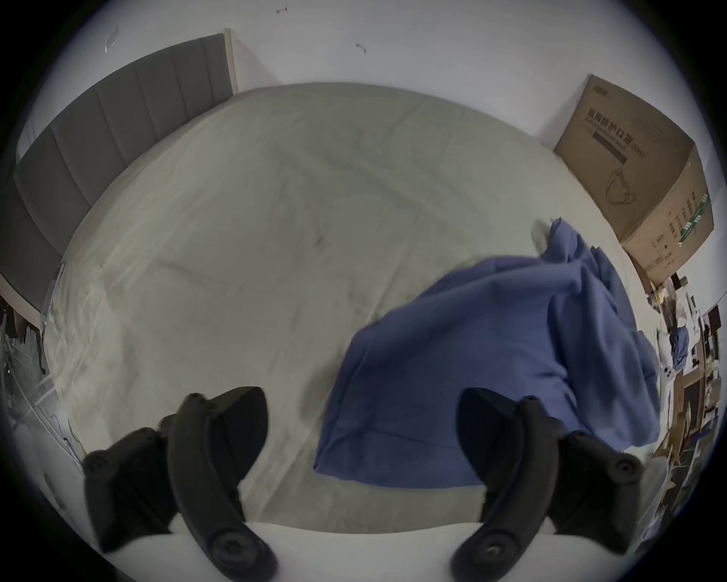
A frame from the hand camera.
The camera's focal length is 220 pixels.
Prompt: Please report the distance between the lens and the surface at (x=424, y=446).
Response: The surface at (x=424, y=446) sits about 11.2 cm away.

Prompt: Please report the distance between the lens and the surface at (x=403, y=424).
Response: The surface at (x=403, y=424) sits about 11.8 cm away.

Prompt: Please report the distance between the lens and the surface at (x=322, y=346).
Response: The surface at (x=322, y=346) sits about 13.4 cm away.

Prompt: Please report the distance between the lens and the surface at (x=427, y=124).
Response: The surface at (x=427, y=124) sits about 34.8 cm away.

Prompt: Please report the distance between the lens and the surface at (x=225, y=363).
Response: The surface at (x=225, y=363) sits about 12.1 cm away.

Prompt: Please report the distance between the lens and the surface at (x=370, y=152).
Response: The surface at (x=370, y=152) sits about 25.3 cm away.

